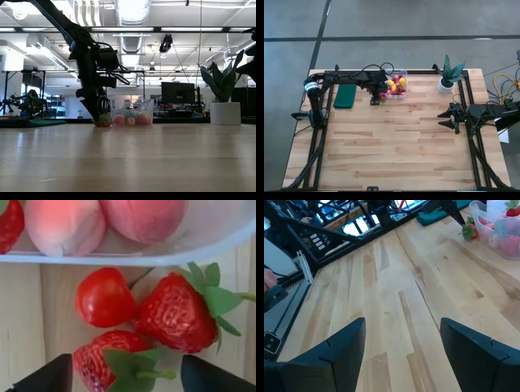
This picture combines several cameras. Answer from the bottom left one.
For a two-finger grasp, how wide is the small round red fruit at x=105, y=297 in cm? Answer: 2.2
